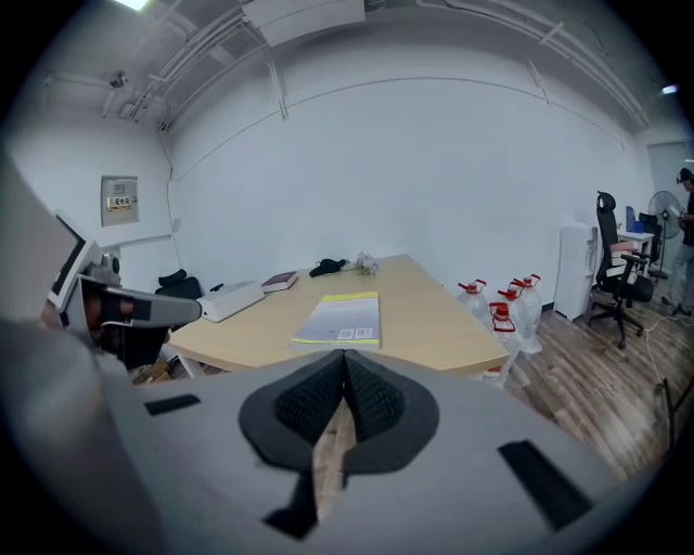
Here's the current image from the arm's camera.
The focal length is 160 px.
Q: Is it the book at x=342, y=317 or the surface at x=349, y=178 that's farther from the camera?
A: The surface at x=349, y=178
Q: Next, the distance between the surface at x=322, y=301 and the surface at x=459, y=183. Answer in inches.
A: Around 46.4 inches
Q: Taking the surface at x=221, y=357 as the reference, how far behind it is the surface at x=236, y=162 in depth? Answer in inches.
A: Around 32.5 inches
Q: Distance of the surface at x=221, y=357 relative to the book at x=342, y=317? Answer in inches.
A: Around 12.4 inches
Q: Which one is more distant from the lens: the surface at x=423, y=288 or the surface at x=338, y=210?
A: The surface at x=338, y=210
